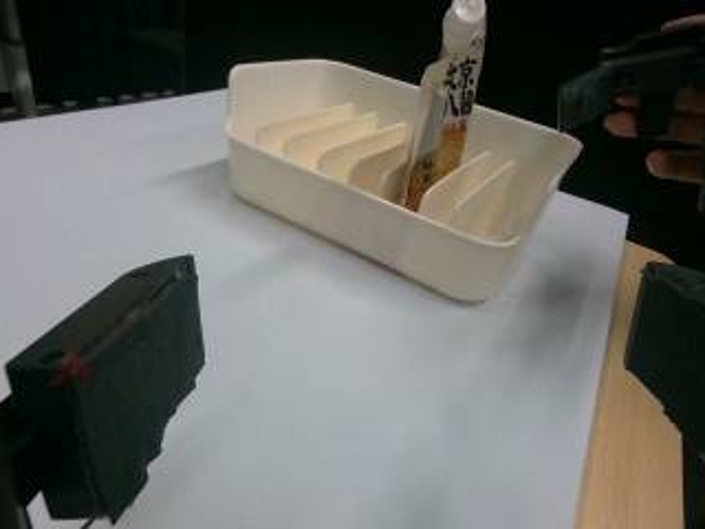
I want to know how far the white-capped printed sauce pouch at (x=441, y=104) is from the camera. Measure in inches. 11.1
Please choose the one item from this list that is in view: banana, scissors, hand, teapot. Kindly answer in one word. Hand
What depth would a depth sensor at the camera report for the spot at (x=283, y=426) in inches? 8.1
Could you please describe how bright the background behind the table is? Very dark, nearly black
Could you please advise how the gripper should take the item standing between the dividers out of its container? Grip it gently near its upper part and lift it straight up so that it clears the dividers without being squeezed hard.
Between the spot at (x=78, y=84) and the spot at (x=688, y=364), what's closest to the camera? spot at (x=688, y=364)
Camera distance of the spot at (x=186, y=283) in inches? 3.5
